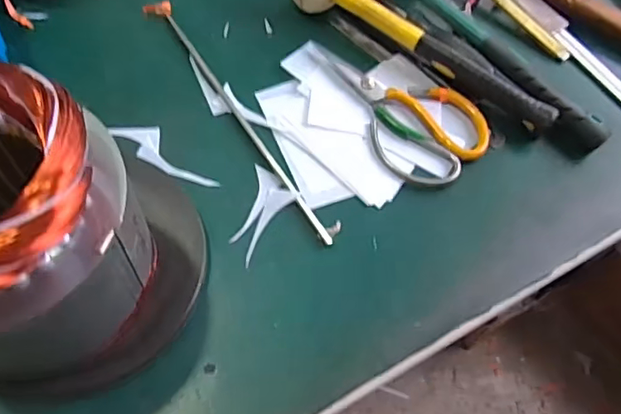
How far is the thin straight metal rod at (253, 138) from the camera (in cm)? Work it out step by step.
Edge pixels: (161, 14), (331, 244)
Actual span ≈ 25.6 cm
Span in the image = √((331 - 161)² + (244 - 14)²) = 286 px
Focal length ≈ 530 px
Distance = focal length × actual span / span in the image = 530 × 25.6 / 286 = 47.4 cm
